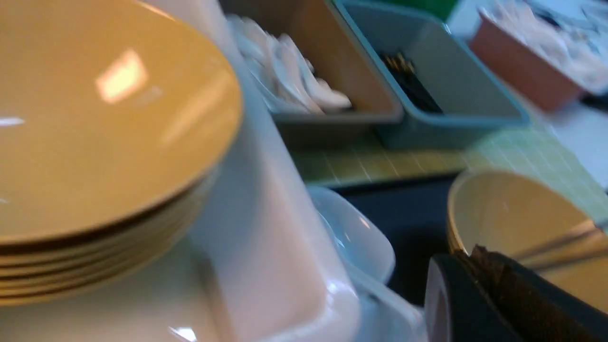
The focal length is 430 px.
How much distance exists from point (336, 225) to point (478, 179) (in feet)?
0.575

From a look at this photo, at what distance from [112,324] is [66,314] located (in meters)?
0.032

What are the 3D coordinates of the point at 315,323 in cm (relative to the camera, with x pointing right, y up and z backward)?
(0.5, -7.3, -21.3)

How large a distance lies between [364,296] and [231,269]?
13.3 centimetres

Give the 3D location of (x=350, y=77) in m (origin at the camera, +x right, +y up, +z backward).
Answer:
(0.058, 0.130, -0.561)

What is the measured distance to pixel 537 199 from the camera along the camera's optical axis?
19.65 inches

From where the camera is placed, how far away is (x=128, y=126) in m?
0.299

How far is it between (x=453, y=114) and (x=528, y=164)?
0.483 feet

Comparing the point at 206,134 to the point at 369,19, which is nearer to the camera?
the point at 206,134

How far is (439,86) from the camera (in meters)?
0.726

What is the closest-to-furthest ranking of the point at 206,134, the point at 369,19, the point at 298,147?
the point at 206,134 < the point at 298,147 < the point at 369,19

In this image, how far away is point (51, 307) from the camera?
0.301m

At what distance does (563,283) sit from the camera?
463 mm

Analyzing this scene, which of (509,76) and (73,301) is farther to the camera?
(509,76)

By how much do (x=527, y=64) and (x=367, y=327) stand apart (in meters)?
0.732

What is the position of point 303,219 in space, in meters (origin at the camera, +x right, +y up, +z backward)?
(-0.001, -0.026, -0.256)

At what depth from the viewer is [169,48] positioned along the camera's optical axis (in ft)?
0.991

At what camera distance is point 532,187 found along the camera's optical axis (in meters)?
0.498

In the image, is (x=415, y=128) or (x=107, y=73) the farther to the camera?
(x=415, y=128)

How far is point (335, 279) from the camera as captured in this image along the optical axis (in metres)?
0.233

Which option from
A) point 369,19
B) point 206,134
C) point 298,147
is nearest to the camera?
point 206,134

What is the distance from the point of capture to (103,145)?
0.295 meters

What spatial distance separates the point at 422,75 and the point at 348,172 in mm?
329
